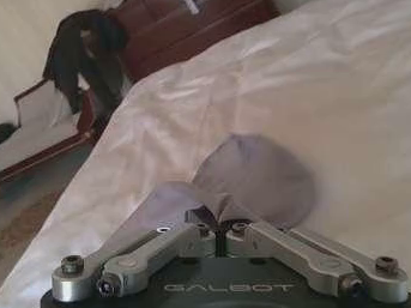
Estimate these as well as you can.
Relative to the camera, the clothes @ (254, 179) sits at a depth of 0.66m.
Relative to the camera, the spot at pixel (203, 92) sits at a depth of 1.32m.
Relative to the camera, the spot at pixel (83, 133) sits at a depth of 3.31m.
Relative to the camera, the spot at pixel (195, 75) sits at a depth of 1.53m.
Relative to the camera, the spot at pixel (287, 65) sits at a depth of 1.16m.
Relative to the camera, the spot at pixel (315, 39) sits at a depth of 1.20m.
